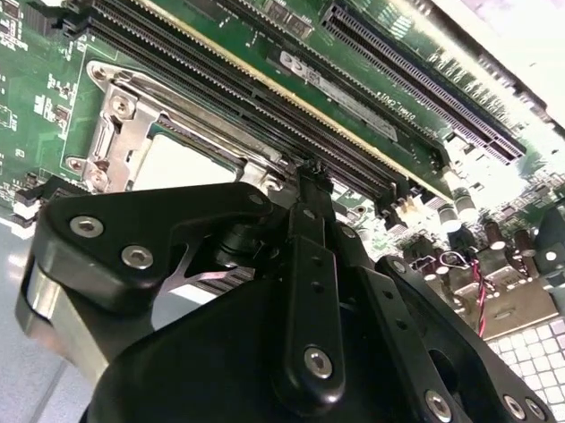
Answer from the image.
- How far back from the lens is the cpu cover located at (115, 130)?
- 14.8 cm.
- Say which is nearer to the lens: the spot at pixel (267, 351) or the spot at pixel (508, 331).
- The spot at pixel (267, 351).
- I want to know how far the spot at pixel (132, 320) is from the camera.
- 7.0 cm.
- What's the distance from my viewpoint to the spot at pixel (294, 147)?
- 14.6 cm.
- Estimate the camera's range to the spot at pixel (545, 164).
- 14.3 cm.
